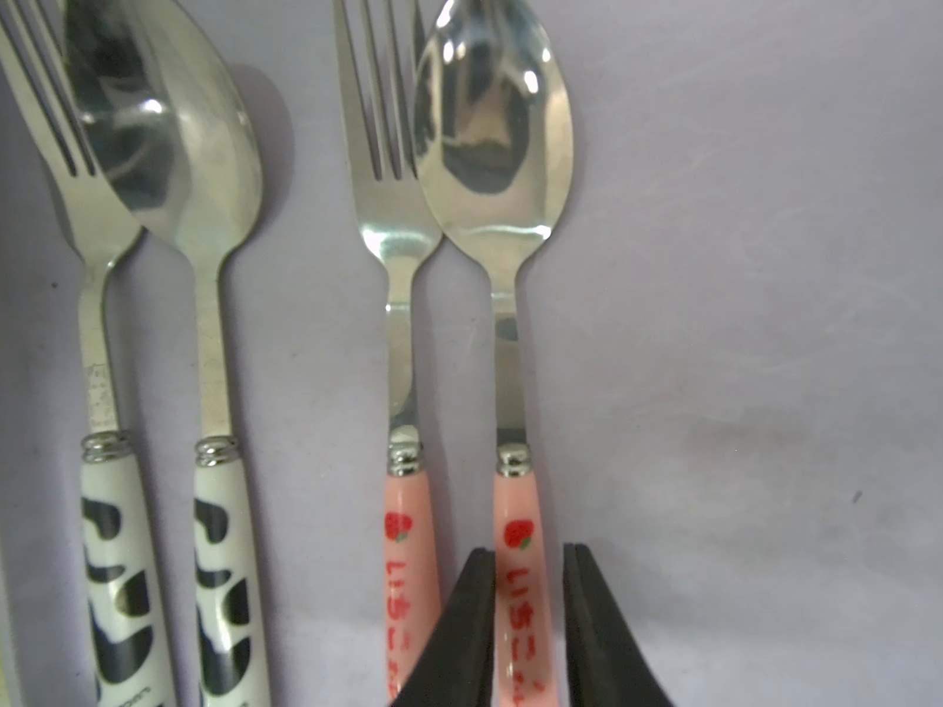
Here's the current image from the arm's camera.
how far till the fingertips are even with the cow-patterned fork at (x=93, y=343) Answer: 1.1 inches
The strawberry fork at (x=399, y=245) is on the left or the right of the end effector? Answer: left
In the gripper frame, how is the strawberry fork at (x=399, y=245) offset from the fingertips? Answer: 1.3 inches left, 2.5 inches up, 1.4 inches forward
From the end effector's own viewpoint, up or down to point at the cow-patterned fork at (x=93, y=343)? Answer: up
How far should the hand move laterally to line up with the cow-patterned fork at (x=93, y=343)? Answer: 4.3 inches left
